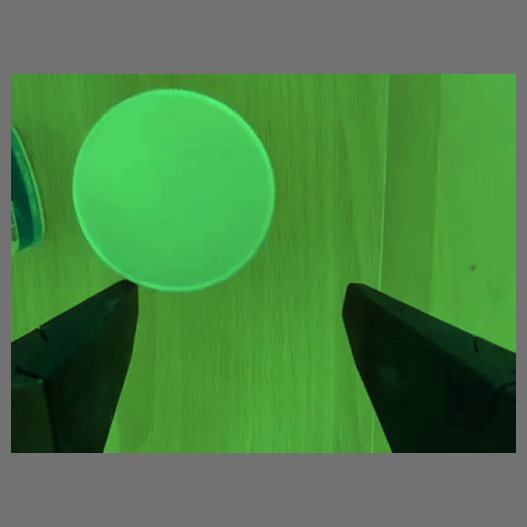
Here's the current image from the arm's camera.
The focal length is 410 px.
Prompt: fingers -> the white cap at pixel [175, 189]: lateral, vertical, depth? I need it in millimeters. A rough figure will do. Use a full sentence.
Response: The fingertips will meet the white cap at pixel [175, 189] after a gripper-frame move of 17 mm left, 31 mm up and 2 mm back.

